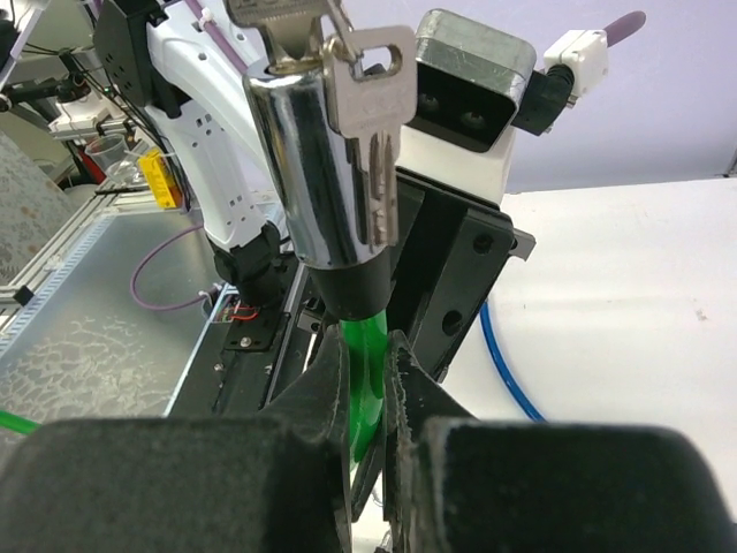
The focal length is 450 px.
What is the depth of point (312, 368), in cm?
10.4
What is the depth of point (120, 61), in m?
0.368
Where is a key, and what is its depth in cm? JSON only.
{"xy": [370, 108], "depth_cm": 8.6}
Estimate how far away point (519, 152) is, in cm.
79.8
